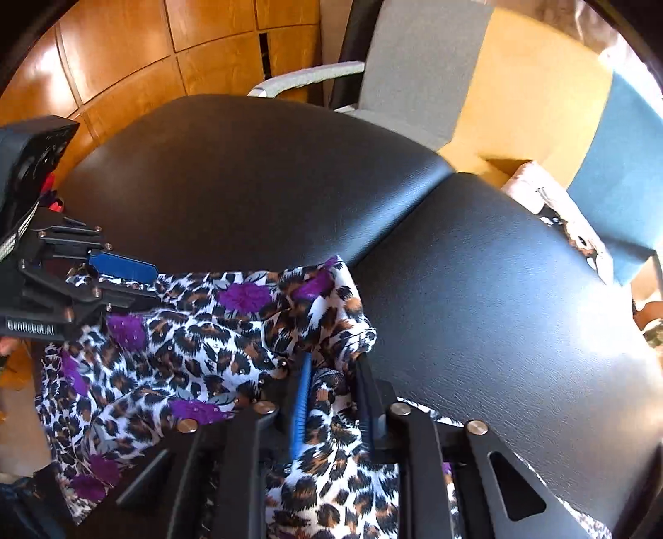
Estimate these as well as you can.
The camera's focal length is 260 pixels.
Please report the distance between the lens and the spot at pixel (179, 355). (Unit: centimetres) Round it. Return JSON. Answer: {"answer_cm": 12}
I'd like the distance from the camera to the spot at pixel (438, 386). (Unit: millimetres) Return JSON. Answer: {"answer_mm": 134}
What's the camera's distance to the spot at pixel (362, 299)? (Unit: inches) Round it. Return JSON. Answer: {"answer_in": 7}
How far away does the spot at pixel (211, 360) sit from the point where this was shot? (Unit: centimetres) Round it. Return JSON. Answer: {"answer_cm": 13}
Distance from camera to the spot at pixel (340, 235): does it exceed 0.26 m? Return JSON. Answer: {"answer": false}
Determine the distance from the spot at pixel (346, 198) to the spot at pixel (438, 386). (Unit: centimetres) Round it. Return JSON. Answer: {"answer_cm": 17}
